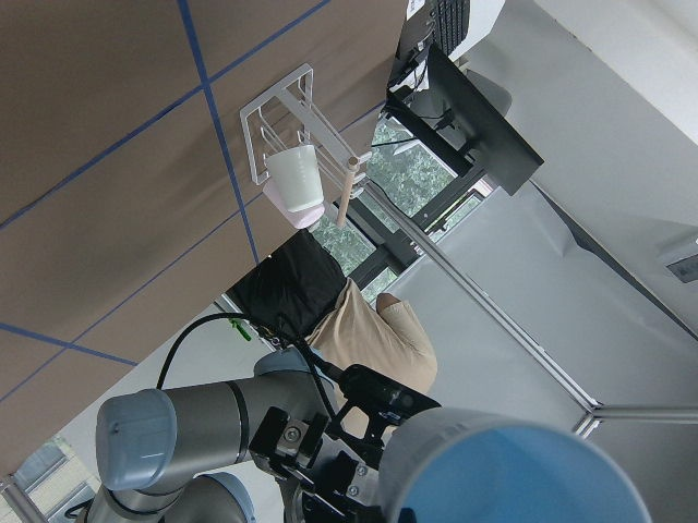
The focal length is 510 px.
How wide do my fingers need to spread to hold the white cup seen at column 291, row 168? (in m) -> Something like 0.062 m.
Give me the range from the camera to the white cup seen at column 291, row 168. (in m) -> I'd say 0.712 m.
